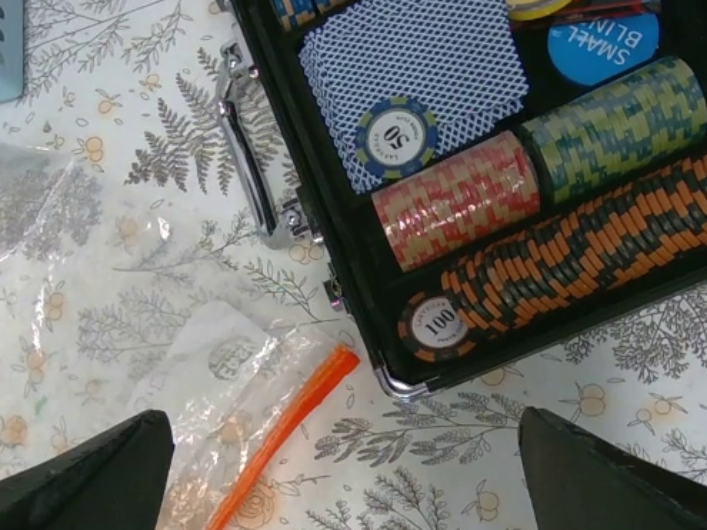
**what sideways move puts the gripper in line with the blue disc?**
Right: 12.3cm.

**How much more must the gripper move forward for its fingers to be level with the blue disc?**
21.5cm.

